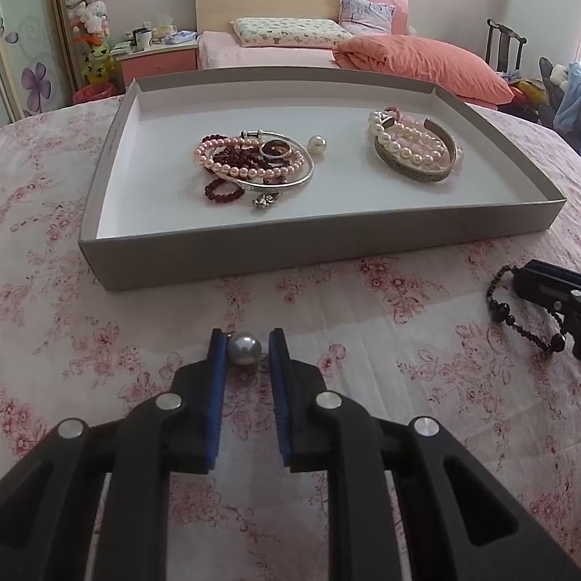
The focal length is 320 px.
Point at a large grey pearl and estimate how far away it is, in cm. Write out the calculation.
Pixel: (244, 347)
Edges: (244, 332), (244, 366)
Size in the image = 366 - 332 = 34 px
Real size ≈ 1.3 cm
Depth = focal length × real size / size in the image = 320 × 1.3 / 34 = 12.2 cm
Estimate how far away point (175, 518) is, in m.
0.085
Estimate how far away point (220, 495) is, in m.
0.091
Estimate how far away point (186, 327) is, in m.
0.135
